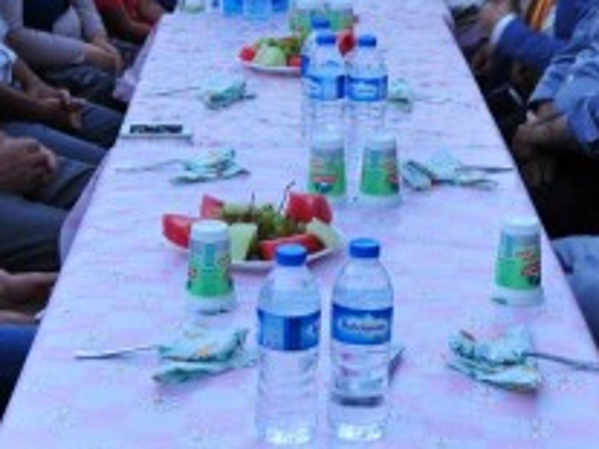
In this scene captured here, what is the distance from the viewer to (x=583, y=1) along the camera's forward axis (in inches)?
175

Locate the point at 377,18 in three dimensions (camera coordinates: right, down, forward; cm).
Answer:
(25, -66, 471)

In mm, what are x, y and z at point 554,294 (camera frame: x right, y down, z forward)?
(435, 118, 2507)

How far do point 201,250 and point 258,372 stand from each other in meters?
0.30

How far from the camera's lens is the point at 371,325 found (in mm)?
2082

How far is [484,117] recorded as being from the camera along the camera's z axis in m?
3.53

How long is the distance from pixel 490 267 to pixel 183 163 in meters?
0.83

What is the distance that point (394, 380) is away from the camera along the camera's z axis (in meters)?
2.18

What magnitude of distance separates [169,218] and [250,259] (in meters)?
0.22

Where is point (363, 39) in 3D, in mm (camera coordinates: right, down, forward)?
(171, -498, 3925)

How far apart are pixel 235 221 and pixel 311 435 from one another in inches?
28.7

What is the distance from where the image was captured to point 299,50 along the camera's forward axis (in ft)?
13.3

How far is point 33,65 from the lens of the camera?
17.3 feet

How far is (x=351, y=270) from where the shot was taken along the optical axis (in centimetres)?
226

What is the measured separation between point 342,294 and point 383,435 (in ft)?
0.72

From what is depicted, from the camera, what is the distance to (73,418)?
2071mm

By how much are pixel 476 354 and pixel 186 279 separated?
579mm

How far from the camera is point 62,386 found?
2166mm
